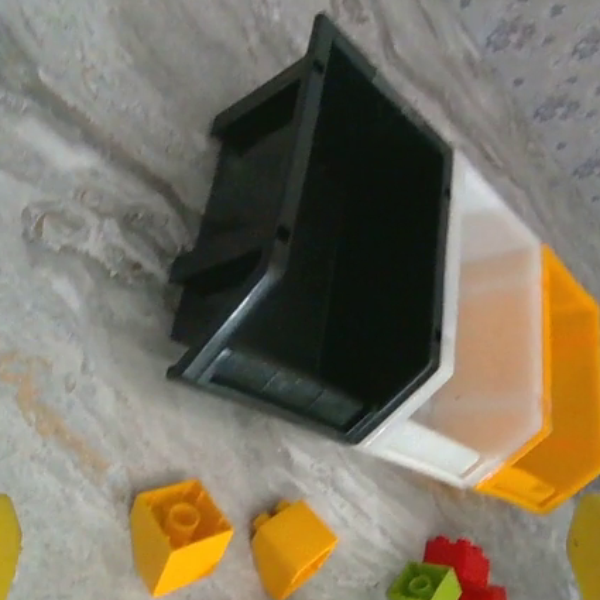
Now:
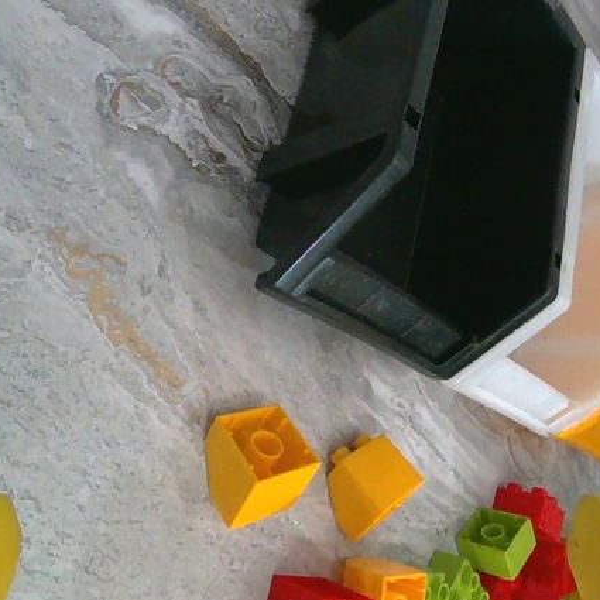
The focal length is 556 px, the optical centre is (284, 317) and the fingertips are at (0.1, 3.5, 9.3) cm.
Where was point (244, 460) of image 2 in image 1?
[162, 532]
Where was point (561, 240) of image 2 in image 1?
[440, 318]
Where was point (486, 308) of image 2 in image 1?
[383, 379]
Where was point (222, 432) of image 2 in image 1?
[142, 508]
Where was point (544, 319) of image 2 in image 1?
[433, 386]
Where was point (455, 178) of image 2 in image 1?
[354, 265]
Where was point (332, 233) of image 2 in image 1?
[225, 330]
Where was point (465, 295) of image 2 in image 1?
[365, 369]
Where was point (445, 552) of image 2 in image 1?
out of view
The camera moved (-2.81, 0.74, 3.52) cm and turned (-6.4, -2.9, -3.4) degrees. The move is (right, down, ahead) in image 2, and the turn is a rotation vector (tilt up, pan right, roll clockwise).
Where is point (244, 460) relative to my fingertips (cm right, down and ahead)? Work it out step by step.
Same point in image 1: (162, 532)
Lens distortion: small
With the camera's turn undone = (162, 532) rotated by (6.4, 2.9, 3.4) degrees = (185, 455)
Shift in x = 185 - 244 = -59 px
Pixels from centre = 185 - 284 = -99 px
Depth = (focal length · move right - pixels from centre · move ahead) / shift = (556 · (-2.81) - (-99) · 3.52) / (-59) = (-1562.36 - (-348.48)) / (-59) = -1213.88 / (-59) = 20.6 cm
Right of the camera = (x - centre x) · depth / focal length = (244 - 284) · 20.6 / 556 = -1.5 cm
Down from the camera = (y - centre y) · depth / focal length = (460 - 317) · 20.6 / 556 = 5.3 cm
Offset = (right, down, depth) - fingertips = (-1.5, 5.3, 20.6) - (0.1, 3.5, 9.3) = (-1.6, 1.8, 11.3) cm
Between the fingers? no
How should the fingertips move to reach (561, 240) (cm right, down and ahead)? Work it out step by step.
Same point in image 1: (440, 318)
Lens distortion: small
With the camera's turn undone = (440, 318) rotated by (6.4, 2.9, 3.4) degrees = (473, 266)
Shift in x = 473 - 561 = -88 px
Pixels from centre = 473 - 284 = 189 px
Depth = (focal length · move right - pixels from centre · move ahead) / shift = (556 · (-2.81) - 189 · 3.52) / (-88) = (-1562.36 - 665.28) / (-88) = -2227.64 / (-88) = 25.3 cm
Right of the camera = (x - centre x) · depth / focal length = (561 - 284) · 25.3 / 556 = 12.6 cm
Down from the camera = (y - centre y) · depth / focal length = (240 - 317) · 25.3 / 556 = -3.5 cm
Offset = (right, down, depth) - fingertips = (12.6, -3.5, 25.3) - (0.1, 3.5, 9.3) = (12.5, -7.0, 16.0) cm
Between the fingers? no
